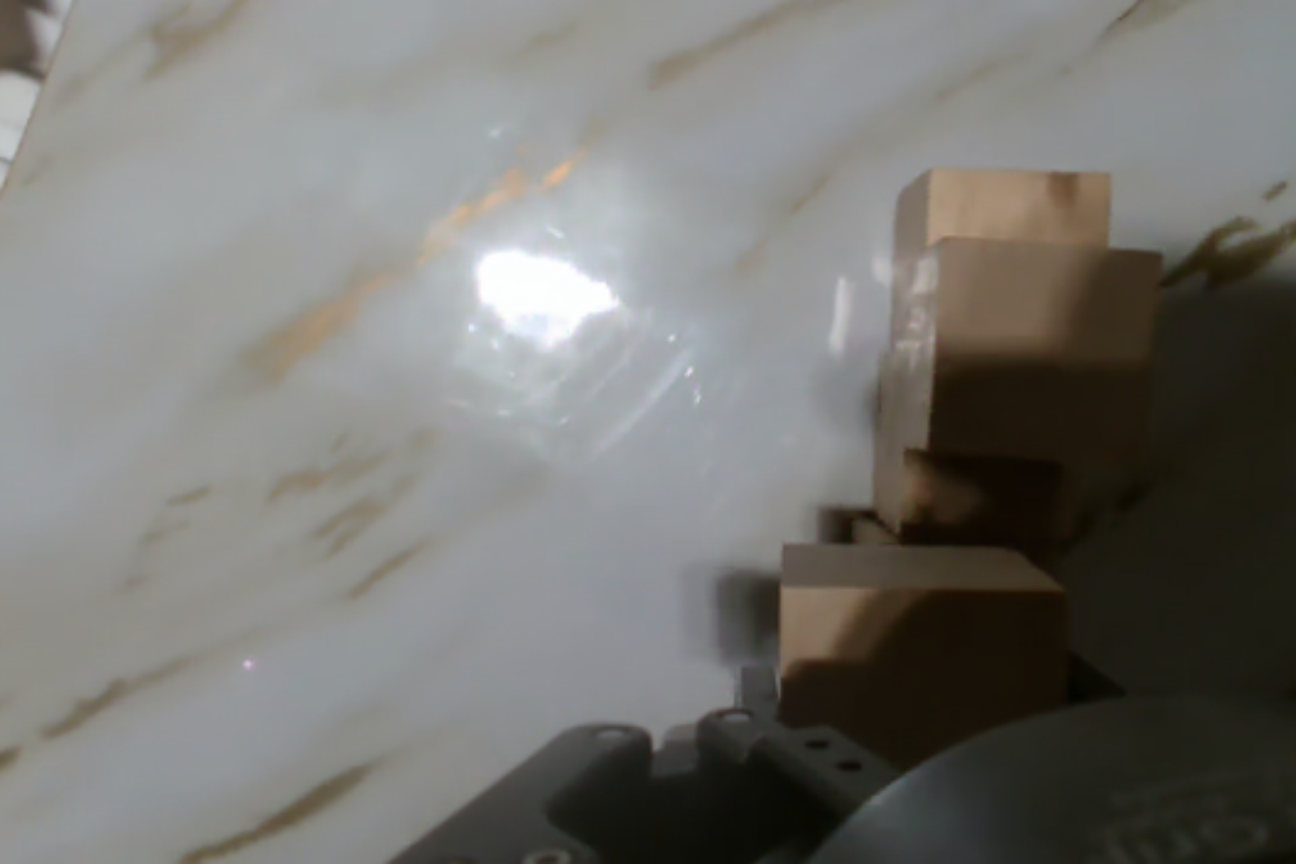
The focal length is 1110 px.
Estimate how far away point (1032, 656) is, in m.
0.173
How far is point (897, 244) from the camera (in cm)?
33.7
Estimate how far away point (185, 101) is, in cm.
33.7
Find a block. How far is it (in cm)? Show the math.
Position in the image: (926, 629)
Endpoints: (781, 656), (1066, 656)
Size in pixels = 1066 - 781 = 285 px
Actual size ≈ 4.4 cm
Distance = focal length * actual size / size in pixels = 1110 * 4.4 / 285 = 17.1 cm
